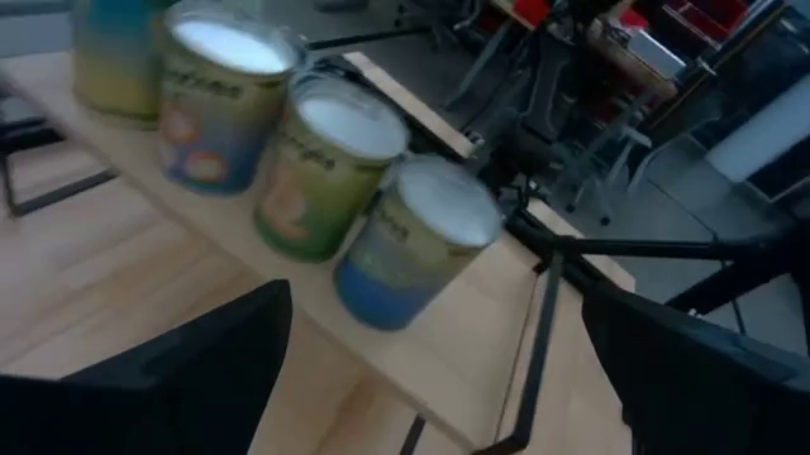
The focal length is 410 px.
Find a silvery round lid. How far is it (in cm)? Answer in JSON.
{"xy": [443, 194], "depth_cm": 22.8}
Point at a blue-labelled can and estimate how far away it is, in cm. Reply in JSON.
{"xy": [232, 56], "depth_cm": 21.4}
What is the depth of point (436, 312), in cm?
30.7
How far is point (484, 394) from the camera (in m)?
0.281
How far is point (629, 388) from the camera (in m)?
0.088
